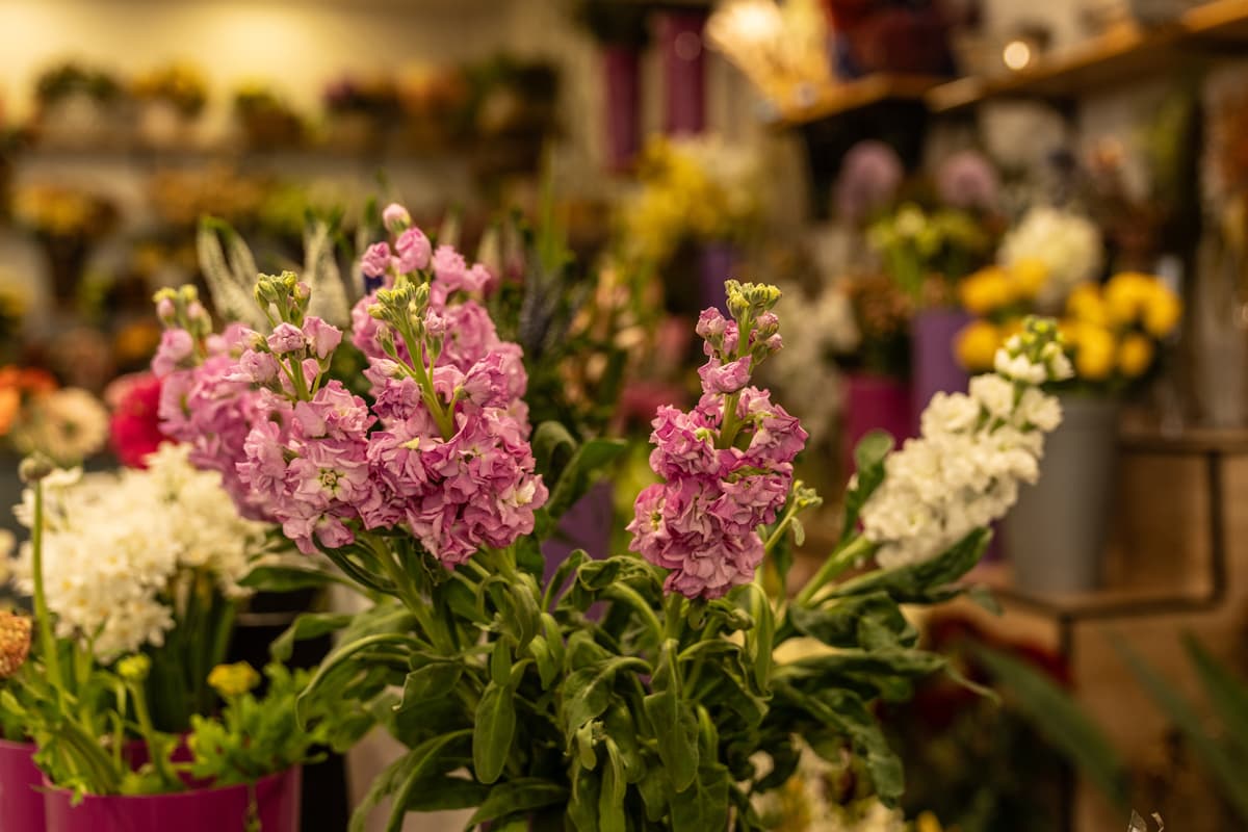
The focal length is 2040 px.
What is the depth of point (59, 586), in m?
1.41
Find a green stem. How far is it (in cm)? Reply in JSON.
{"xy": [43, 599], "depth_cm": 138.4}
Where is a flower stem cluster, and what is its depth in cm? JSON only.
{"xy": [719, 458], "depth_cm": 120.8}
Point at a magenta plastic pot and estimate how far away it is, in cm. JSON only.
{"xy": [622, 105], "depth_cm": 472.8}
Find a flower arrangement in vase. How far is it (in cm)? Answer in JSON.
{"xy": [1088, 400], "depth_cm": 251.3}
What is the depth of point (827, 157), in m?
3.63
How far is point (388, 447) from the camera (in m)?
1.21
